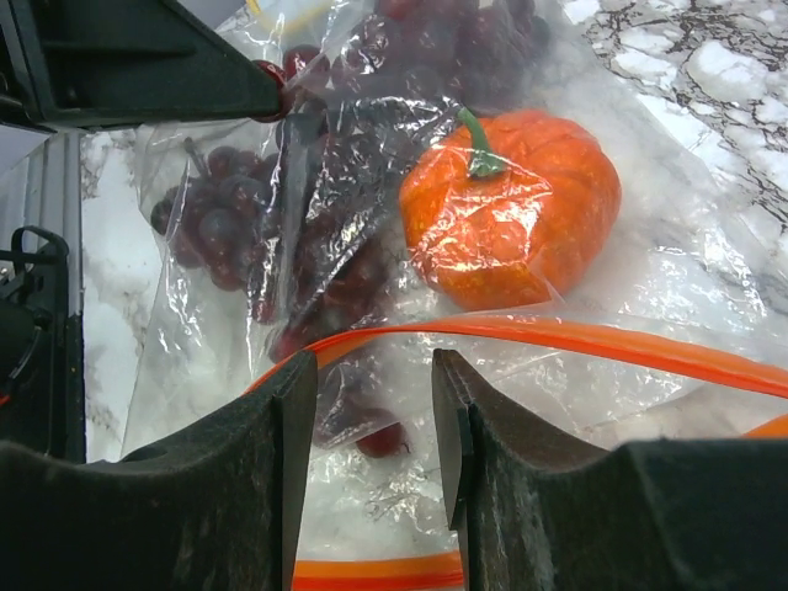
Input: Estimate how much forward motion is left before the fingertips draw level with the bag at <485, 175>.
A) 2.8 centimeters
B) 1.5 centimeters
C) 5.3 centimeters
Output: C)
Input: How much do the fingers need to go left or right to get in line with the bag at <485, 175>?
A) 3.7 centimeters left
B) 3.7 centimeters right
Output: B)
